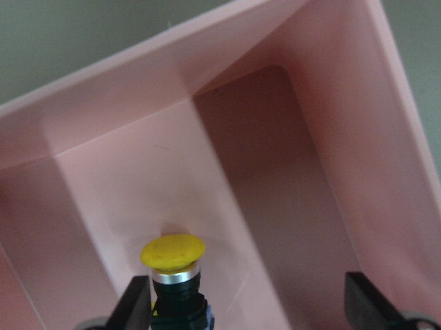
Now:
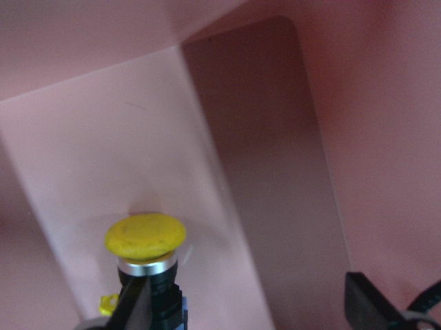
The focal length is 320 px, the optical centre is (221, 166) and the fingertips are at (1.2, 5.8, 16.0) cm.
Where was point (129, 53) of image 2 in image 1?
[152, 108]
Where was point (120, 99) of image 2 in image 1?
[149, 143]
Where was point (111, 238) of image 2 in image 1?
[144, 253]
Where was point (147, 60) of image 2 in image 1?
[167, 112]
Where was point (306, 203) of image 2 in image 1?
[312, 217]
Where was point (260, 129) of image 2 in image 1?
[265, 159]
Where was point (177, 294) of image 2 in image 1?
[201, 301]
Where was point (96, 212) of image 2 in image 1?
[135, 233]
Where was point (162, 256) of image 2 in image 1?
[185, 267]
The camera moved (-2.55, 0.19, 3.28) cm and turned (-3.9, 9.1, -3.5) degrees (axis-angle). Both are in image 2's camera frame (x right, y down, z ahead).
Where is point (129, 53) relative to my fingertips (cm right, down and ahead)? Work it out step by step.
Match in image 1: (152, 108)
Lens distortion: small
With the camera's turn undone = (152, 108) rotated by (3.9, -9.1, 3.5) degrees = (100, 76)
Shift in x = 100 − 129 = -29 px
Pixels from centre = 100 − 221 = -121 px
Depth = (focal length × move right − pixels from centre × move ahead) / shift = (320 × (-2.55) − (-121) × 3.28) / (-29) = (-816 − (-396.88)) / (-29) = -419.12 / (-29) = 14.5 cm
Right of the camera = (x − centre x) × depth / focal length = (129 − 221) × 14.5 / 320 = -4.2 cm
Down from the camera = (y − centre y) × depth / focal length = (53 − 166) × 14.5 / 320 = -5.1 cm
Offset = (right, down, depth) − fingertips = (-4.2, -5.1, 14.5) − (1.2, 5.8, 16.0) = (-5.4, -10.9, -1.5) cm
Between the fingers? no
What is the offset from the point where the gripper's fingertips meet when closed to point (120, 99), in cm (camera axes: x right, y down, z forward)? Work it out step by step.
Match in image 1: (149, 143)
Lens distortion: small
With the camera's turn undone = (149, 143) rotated by (3.9, -9.1, 3.5) degrees = (95, 113)
Shift in x = 95 − 120 = -25 px
Pixels from centre = 95 − 221 = -126 px
Depth = (focal length × move right − pixels from centre × move ahead) / shift = (320 × (-2.55) − (-126) × 3.28) / (-25) = (-816 − (-413.28)) / (-25) = -402.72 / (-25) = 16.1 cm
Right of the camera = (x − centre x) × depth / focal length = (120 − 221) × 16.1 / 320 = -5.1 cm
Down from the camera = (y − centre y) × depth / focal length = (99 − 166) × 16.1 / 320 = -3.4 cm
Offset = (right, down, depth) − fingertips = (-5.1, -3.4, 16.1) − (1.2, 5.8, 16.0) = (-6.3, -9.2, 0.1) cm
Between the fingers? no
